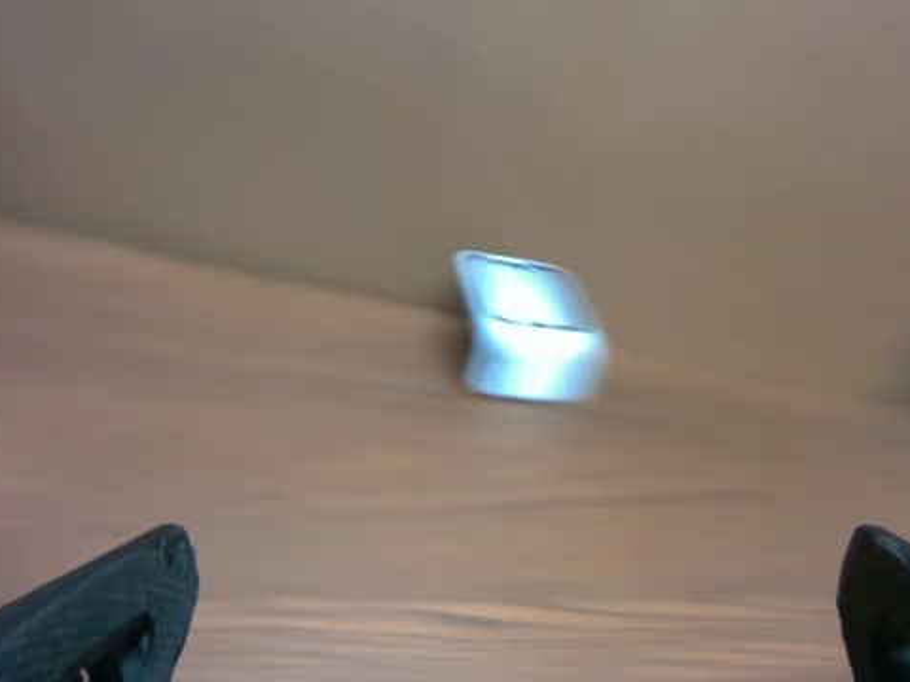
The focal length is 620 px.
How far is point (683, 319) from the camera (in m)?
0.76
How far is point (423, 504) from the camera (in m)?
0.38
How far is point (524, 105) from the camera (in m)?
0.58
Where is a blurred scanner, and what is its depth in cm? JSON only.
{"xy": [527, 328], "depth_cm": 51.6}
